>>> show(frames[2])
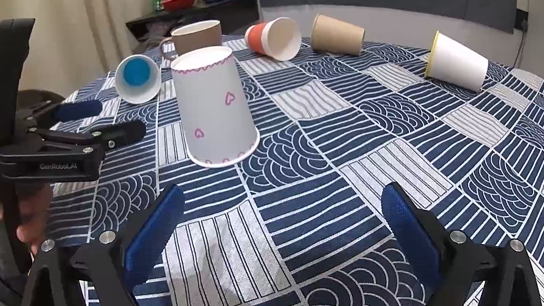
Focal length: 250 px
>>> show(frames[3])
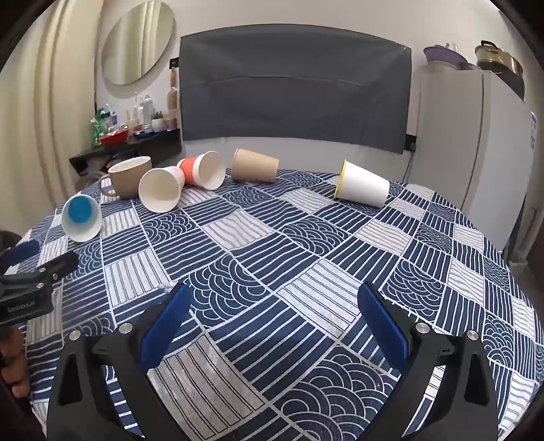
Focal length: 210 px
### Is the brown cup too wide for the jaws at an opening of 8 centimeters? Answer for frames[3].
no

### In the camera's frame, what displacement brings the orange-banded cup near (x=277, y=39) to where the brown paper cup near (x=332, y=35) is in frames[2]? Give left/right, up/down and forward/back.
right: 9.5 centimeters, then up: 0.8 centimeters, then back: 0.4 centimeters

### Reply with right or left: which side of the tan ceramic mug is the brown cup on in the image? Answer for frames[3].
right

